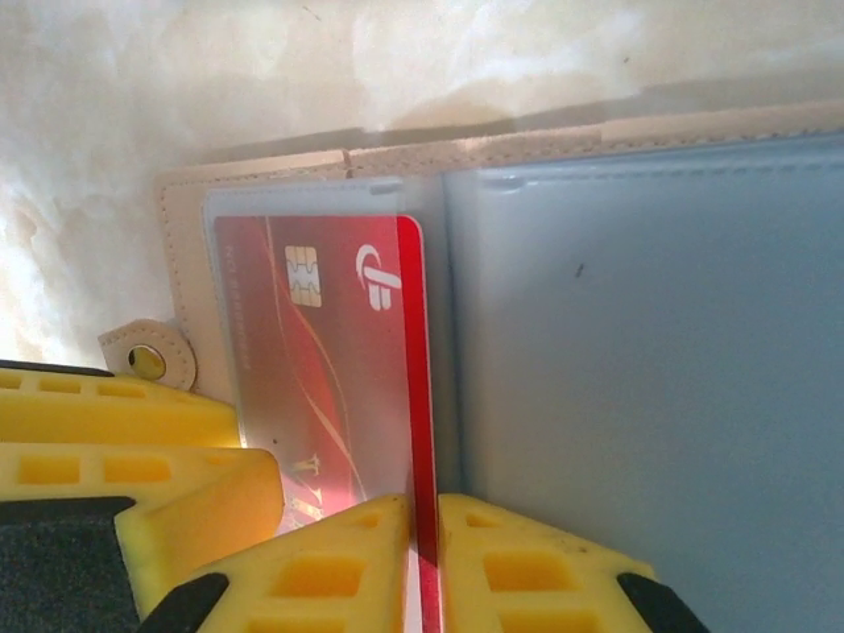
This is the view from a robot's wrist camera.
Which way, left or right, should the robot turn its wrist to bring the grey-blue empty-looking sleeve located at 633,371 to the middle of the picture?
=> Right.
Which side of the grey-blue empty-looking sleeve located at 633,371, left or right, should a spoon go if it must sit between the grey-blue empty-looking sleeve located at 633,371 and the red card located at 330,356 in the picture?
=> Left.
